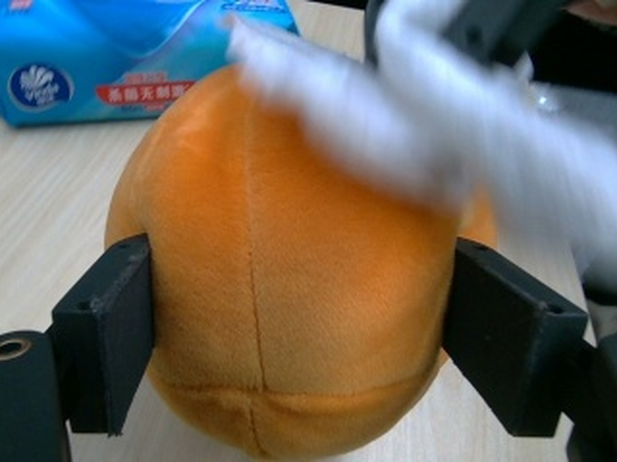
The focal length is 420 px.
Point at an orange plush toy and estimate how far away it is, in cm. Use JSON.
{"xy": [301, 260], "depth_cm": 7.4}
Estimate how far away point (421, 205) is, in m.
0.077
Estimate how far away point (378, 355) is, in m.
0.075
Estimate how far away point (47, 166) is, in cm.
25.2
